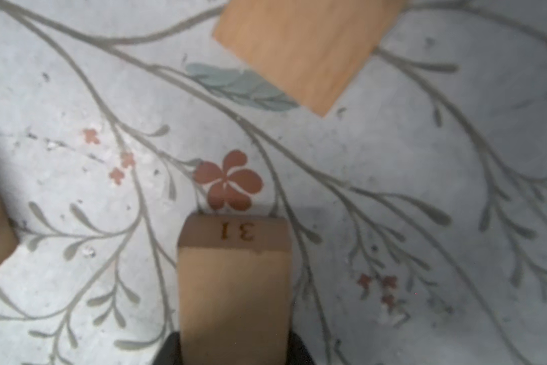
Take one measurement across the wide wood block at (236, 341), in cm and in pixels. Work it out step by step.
True size ~ 2.5 cm
Opposite edges: (181, 341), (287, 342)
Apparent size = sqrt((287 - 181)**2 + (342 - 341)**2) = 106 px
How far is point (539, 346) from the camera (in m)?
0.09
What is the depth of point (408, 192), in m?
0.08
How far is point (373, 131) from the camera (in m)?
0.08
